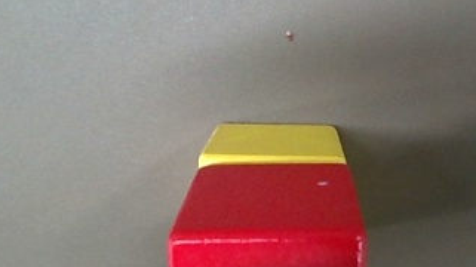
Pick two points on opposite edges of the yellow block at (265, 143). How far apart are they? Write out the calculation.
True size ~ 4.9 cm
Edges: (206, 145), (338, 141)
Size in the image = sqrt((338 - 206)**2 + (145 - 141)**2) = 132 px
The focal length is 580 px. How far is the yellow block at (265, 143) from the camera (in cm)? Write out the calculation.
Depth = focal length * true size / size in the image = 580 * 4.9 / 132 = 21.5 cm
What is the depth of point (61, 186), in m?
0.240
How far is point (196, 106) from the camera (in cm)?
23.5
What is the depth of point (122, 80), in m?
0.232
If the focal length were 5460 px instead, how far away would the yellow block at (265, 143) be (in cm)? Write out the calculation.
Depth = focal length * true size / size in the image = 5460 * 4.9 / 132 = 202.7 cm
